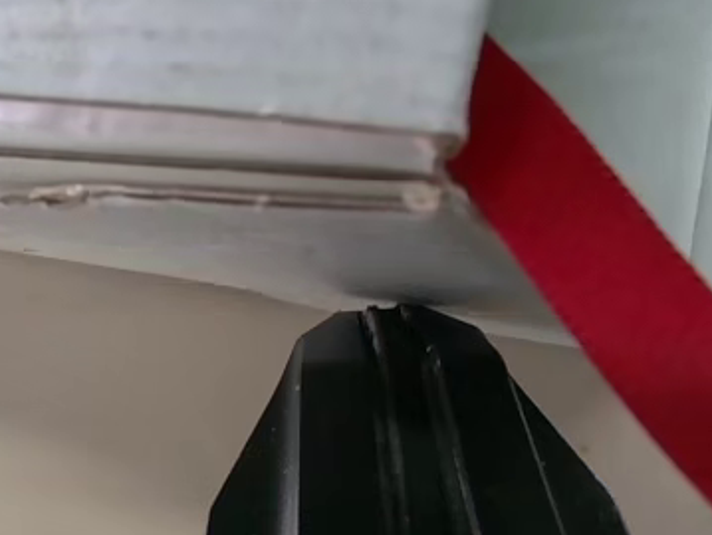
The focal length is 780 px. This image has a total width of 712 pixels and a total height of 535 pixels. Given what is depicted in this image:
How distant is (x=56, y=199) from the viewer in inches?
2.77

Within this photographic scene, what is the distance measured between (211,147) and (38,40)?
18 mm

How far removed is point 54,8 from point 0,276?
0.133 metres

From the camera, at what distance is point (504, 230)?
5.9 cm

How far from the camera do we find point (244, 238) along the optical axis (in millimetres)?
76

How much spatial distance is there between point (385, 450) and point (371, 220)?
20mm

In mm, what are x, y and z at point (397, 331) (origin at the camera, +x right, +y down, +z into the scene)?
(4, 7, 83)

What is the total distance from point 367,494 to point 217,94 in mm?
33

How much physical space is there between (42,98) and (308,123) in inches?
0.84

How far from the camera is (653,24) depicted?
0.112 metres

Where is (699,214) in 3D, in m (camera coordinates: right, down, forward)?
(0.046, -0.007, 0.105)

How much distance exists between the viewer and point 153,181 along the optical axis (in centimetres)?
6.1

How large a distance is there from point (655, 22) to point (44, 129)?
89 millimetres

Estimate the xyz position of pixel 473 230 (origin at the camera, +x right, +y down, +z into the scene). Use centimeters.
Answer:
(0.9, -0.3, 6.1)

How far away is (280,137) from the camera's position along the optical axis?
0.175 ft

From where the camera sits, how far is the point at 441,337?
80 millimetres

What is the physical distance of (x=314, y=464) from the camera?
0.064m

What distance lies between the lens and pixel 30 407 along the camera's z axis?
0.164 m
